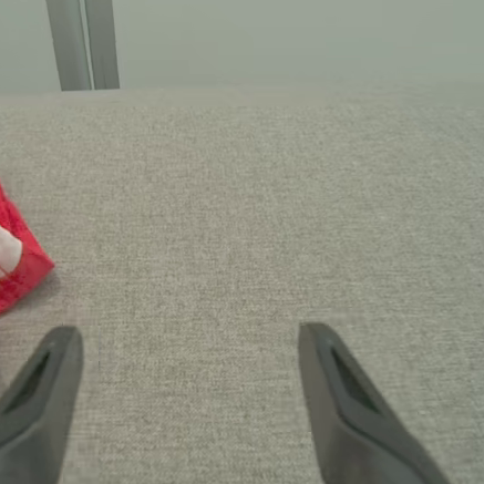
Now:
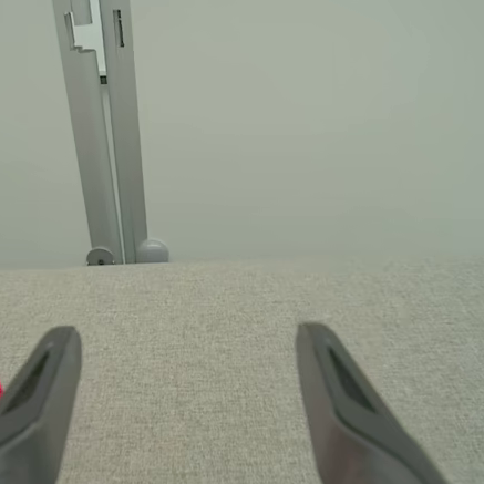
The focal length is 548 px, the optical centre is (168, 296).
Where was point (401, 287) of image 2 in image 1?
[358, 95]
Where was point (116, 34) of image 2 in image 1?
out of view
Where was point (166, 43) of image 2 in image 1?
out of view
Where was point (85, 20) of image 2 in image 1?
out of view
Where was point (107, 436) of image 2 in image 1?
[83, 192]
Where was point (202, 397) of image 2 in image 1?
[168, 166]
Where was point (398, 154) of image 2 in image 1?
[370, 3]
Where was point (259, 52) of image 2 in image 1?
out of view
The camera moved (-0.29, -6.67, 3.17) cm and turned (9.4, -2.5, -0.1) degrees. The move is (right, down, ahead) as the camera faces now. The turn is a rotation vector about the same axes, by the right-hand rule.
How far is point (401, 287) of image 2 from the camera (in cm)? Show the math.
Same point in image 1: (358, 95)
Lens distortion: small
With the camera's turn undone = (358, 95) rotated by (-9.4, 2.5, 0.1) degrees = (376, 190)
Shift in y = 190 - 287 = -97 px
Pixels from centre = 190 - 296 = -106 px
Depth = (focal length * move down - pixels from centre * move ahead) / shift = (548 * (-6.67) - (-106) * 3.17) / (-97) = (-3655.16 - (-336.02)) / (-97) = -3319.14 / (-97) = 34.2 cm
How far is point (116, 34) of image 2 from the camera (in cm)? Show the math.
Same point in image 1: out of view, so can't triangulate
Depth ~ 56.2 cm
